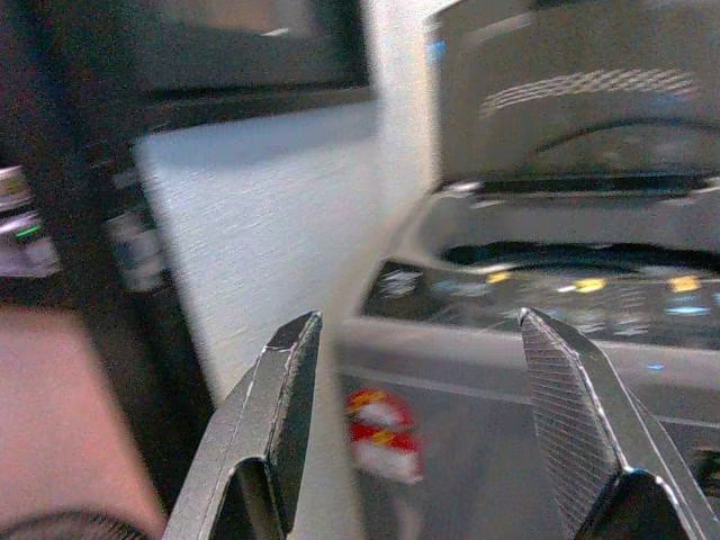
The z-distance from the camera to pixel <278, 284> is sixty-one centimetres.
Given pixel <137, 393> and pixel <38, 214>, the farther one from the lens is pixel <137, 393>.
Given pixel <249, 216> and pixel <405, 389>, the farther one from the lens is pixel <249, 216>.
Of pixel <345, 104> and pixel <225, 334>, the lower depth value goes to pixel <225, 334>.
